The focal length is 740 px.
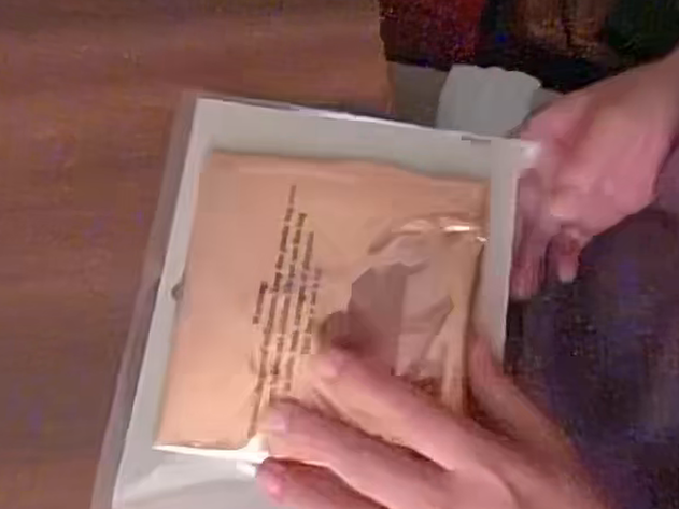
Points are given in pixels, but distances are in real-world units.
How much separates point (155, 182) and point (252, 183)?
49mm

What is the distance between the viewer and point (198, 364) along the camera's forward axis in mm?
347

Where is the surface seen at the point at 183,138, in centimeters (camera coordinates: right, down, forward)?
(-7.8, -5.8, 36.6)

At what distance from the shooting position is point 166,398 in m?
0.346

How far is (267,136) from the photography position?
1.197ft

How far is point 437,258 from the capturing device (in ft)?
1.153

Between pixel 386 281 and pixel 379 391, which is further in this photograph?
pixel 386 281

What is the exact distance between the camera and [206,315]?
1.150ft

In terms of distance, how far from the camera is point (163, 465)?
338 mm

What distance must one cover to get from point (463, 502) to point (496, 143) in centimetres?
16.8

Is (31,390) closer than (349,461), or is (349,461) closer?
(349,461)

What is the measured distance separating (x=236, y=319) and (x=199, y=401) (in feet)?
0.129

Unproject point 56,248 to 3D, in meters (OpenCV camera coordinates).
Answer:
(-0.137, -0.004, 0.362)

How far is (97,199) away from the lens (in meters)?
0.365

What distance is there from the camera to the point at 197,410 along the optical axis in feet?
1.123

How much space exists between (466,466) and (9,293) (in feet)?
0.739

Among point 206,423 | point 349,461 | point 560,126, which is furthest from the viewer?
point 560,126

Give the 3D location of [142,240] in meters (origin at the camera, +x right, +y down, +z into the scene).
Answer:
(-0.095, -0.008, 0.362)

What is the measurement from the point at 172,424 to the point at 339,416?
8.1 cm

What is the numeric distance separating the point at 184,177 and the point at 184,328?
0.073 m

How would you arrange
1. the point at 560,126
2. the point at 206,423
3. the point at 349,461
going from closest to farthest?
the point at 349,461 → the point at 206,423 → the point at 560,126

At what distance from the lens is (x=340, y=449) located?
1.012 feet

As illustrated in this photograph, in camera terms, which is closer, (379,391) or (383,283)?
(379,391)
